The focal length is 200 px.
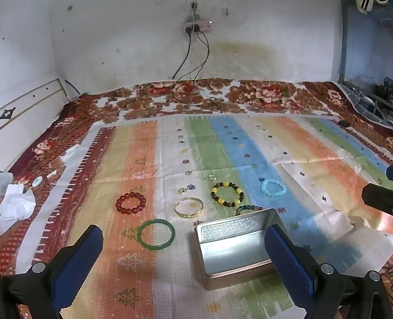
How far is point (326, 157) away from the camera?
24.13 inches

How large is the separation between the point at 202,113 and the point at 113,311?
86.0cm

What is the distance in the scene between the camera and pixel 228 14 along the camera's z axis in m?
1.019

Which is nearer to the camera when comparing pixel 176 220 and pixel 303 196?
pixel 176 220

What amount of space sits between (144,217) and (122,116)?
2.234ft

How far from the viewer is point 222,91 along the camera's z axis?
1.152 m

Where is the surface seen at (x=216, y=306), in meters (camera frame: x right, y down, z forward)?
(0.034, 0.220, 0.238)

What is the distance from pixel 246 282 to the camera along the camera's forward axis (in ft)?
0.885

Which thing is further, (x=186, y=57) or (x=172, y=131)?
(x=186, y=57)

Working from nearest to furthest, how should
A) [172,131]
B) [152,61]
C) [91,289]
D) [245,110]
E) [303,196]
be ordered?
[91,289] → [303,196] → [172,131] → [245,110] → [152,61]

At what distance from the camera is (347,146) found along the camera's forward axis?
693mm

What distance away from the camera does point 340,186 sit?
0.475m

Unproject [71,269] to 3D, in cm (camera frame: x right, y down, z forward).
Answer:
(-5.3, 4.7, 6.3)

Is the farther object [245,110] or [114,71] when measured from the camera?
[114,71]

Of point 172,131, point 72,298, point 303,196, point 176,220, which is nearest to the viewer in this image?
point 72,298

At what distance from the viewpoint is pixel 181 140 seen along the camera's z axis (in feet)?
2.297

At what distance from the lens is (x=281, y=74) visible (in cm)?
126.3

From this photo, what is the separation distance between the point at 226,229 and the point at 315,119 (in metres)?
0.936

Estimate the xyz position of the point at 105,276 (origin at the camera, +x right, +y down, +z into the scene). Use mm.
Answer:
(-154, 198, 268)

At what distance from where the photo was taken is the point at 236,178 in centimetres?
51.7

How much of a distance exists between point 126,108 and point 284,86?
3.251 ft

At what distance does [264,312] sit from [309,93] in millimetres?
1361

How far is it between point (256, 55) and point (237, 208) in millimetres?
1169
